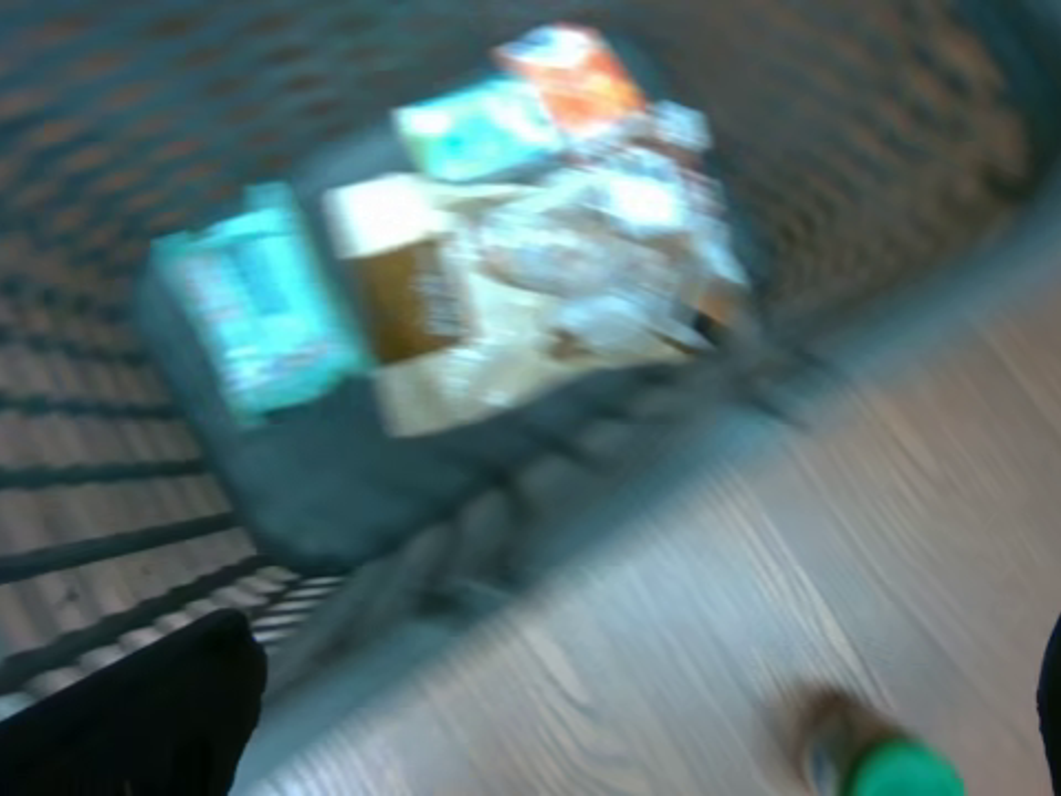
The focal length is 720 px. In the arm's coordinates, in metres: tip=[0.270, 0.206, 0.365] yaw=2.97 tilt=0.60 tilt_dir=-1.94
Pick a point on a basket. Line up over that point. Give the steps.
Basket: at (936, 124)
Going straight down, the gripper lands at: (556, 569)
Error right in the image ≈ 0.151 m
Error up in the image ≈ 0.167 m
Image right, in the arm's axes = (cos(yaw), sin(yaw)) = (cos(2.97), sin(2.97)) = (-0.985, 0.171)
Image up, in the arm's axes = (-sin(yaw), cos(yaw)) = (-0.171, -0.985)
Move = error right · image right + error up · image up = 0.151 · (-0.985, 0.171) + 0.167 · (-0.171, -0.985) = (-0.177, -0.139) m
Target = tip + move = (0.270, 0.206) + (-0.177, -0.139) = (0.093, 0.067) m
Length of the move = √((-0.177)² + (-0.139)²) = 0.225 m
Lined up already (within 0.02 m)? 0.225 ≥ 0.02, so no
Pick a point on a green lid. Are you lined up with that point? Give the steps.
Green lid: at (891, 763)
Going straight down, the gripper lands at: (556, 569)
Error right in the image ≈ 0.211 m
Error up in the image ≈ -0.135 m
Image right, in the arm's axes = (cos(yaw), sin(yaw)) = (cos(2.97), sin(2.97)) = (-0.985, 0.171)
Image up, in the arm's axes = (-sin(yaw), cos(yaw)) = (-0.171, -0.985)
Move = error right · image right + error up · image up = 0.211 · (-0.985, 0.171) + (-0.135) · (-0.171, -0.985) = (-0.185, 0.169) m
Target = tip + move = (0.270, 0.206) + (-0.185, 0.169) = (0.085, 0.375) m
Length of the move = √((-0.185)² + 0.169²) = 0.251 m
Lined up (within 0.02 m)? 0.251 ≥ 0.02, so no
